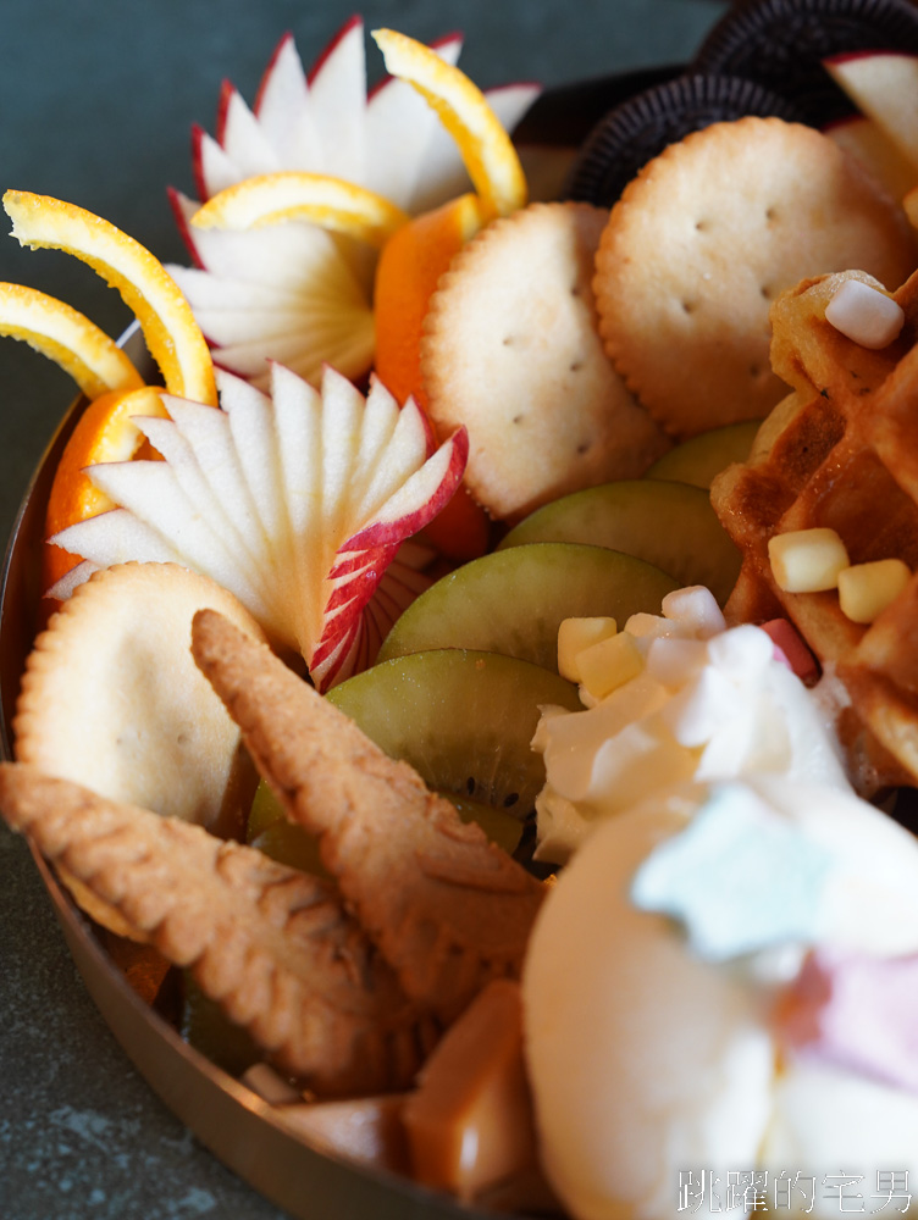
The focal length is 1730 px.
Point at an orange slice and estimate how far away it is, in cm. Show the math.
Pixel: (403, 340)
Edge pixels: (414, 220), (451, 556)
Span in the image = √((451 - 414)² + (556 - 220)²) = 338 px
Actual span ≈ 5.9 cm
Depth = focal length · actual span / span in the image = 1730 · 5.9 / 338 = 30.2 cm
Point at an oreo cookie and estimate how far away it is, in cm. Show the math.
Pixel: (663, 129)
Edge pixels: (568, 176), (761, 86)
Span in the image = √((761 - 568)² + (176 - 86)²) = 213 px
Actual span ≈ 3.9 cm
Depth = focal length · actual span / span in the image = 1730 · 3.9 / 213 = 31.7 cm
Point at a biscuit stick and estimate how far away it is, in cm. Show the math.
Pixel: (379, 831)
Edge pixels: (195, 619), (499, 974)
Span in the image = √((499 - 195)² + (974 - 619)²) = 467 px
Actual span ≈ 6.0 cm
Depth = focal length · actual span / span in the image = 1730 · 6.0 / 467 = 22.2 cm
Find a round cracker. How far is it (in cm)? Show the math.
Pixel: (531, 364)
Edge pixels: (507, 217), (553, 498)
Span in the image = √((553 - 507)² + (498 - 217)²) = 285 px
Actual span ≈ 4.9 cm
Depth = focal length · actual span / span in the image = 1730 · 4.9 / 285 = 29.7 cm
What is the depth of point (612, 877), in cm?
20.4
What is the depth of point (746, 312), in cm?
30.2
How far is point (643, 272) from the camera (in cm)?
29.6
